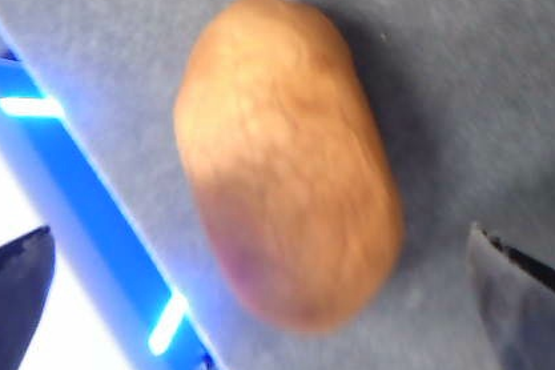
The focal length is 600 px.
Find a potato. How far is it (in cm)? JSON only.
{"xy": [285, 163], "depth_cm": 15.3}
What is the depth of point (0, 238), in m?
0.218
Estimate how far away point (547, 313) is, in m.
0.099
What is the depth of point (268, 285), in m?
0.159
